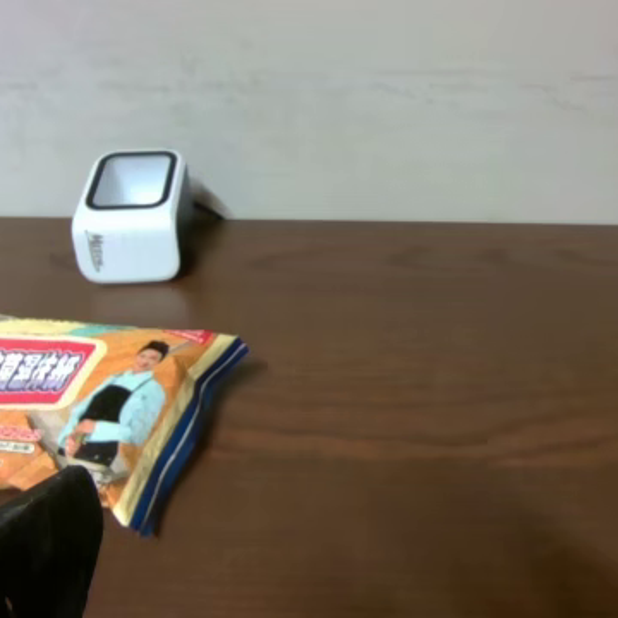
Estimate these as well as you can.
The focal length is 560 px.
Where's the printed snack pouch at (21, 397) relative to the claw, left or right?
Left, that's it.
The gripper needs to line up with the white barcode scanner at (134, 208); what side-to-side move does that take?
20.6 cm to the left, roughly.
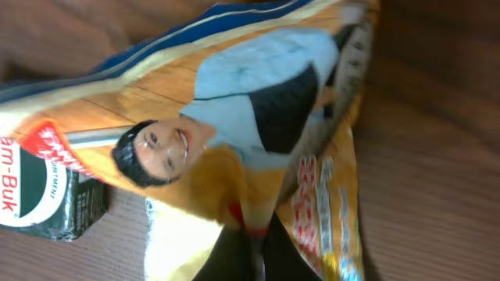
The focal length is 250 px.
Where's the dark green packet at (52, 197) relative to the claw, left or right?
Left, that's it.
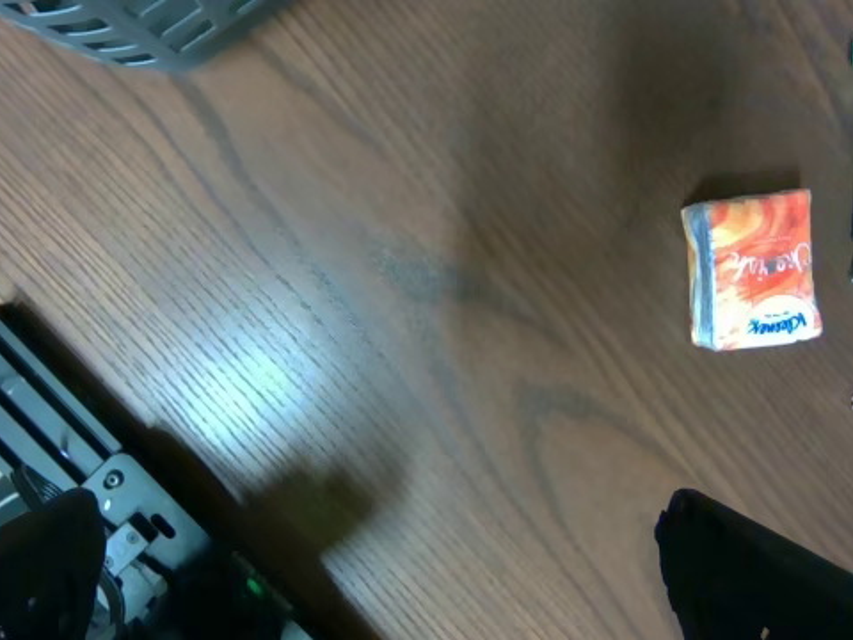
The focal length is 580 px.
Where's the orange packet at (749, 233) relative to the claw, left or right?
Right, that's it.
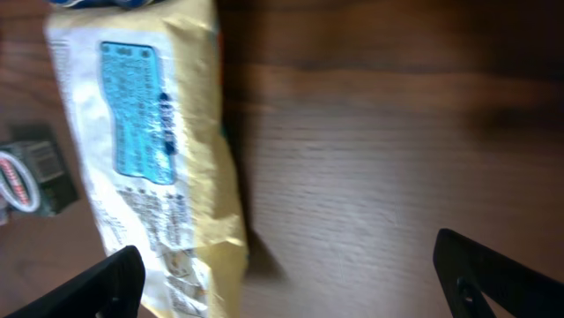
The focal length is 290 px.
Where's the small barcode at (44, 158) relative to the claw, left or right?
Left, that's it.
